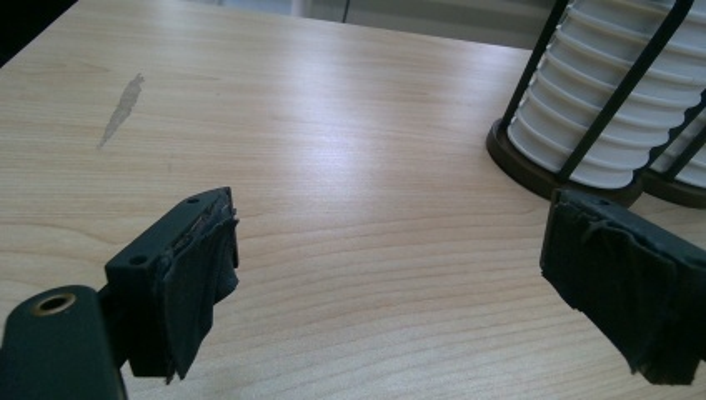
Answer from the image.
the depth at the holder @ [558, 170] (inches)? Approximately 8.9 inches
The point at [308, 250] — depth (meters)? Approximately 0.160 meters
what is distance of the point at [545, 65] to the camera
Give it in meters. Approximately 0.225 meters
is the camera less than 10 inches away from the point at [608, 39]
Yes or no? Yes
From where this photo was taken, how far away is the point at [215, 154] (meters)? Approximately 0.199 meters
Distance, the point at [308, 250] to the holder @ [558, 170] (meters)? Approximately 0.167 meters
